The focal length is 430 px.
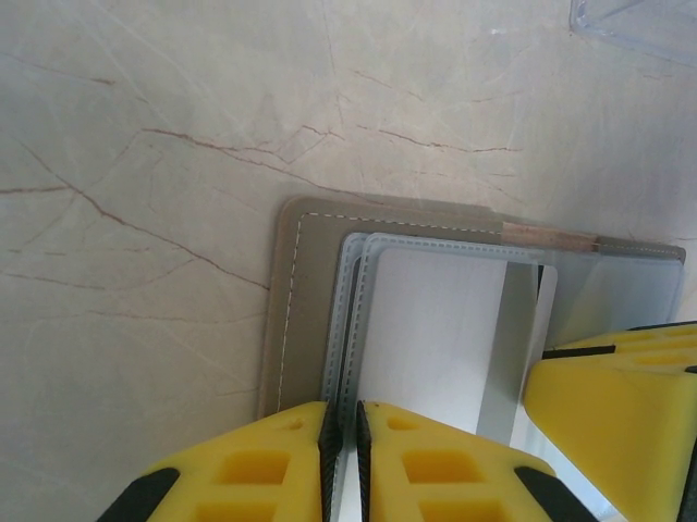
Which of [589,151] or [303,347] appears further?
[589,151]

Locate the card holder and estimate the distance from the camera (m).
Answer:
(292, 326), 0.090 m

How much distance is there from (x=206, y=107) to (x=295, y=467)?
0.061 m

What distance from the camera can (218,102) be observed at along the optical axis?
0.075 m

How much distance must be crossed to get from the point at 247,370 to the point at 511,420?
80 millimetres

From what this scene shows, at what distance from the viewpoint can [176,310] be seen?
0.260 feet

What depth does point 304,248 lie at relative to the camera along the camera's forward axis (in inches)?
3.44

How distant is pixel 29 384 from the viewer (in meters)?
0.070

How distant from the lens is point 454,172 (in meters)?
0.103

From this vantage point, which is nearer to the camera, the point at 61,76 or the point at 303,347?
the point at 61,76

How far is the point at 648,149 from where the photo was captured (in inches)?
5.51

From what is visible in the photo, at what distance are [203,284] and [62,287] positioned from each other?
0.023m

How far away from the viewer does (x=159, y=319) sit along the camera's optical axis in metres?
0.078

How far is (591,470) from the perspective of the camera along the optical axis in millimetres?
94

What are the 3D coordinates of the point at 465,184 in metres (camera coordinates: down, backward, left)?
(-0.019, -0.106, -0.030)

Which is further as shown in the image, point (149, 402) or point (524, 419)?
point (524, 419)

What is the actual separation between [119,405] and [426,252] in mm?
70

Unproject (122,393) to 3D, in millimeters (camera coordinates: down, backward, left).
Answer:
(24, -78, 40)
